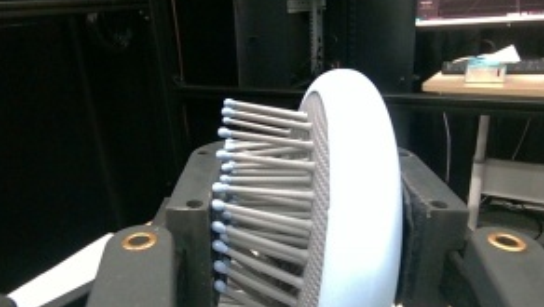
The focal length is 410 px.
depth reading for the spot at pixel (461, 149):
156.1 cm.
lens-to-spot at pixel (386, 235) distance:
7.6 cm.
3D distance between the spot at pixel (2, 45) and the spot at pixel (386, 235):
129.6 cm.
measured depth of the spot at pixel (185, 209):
8.0 cm.
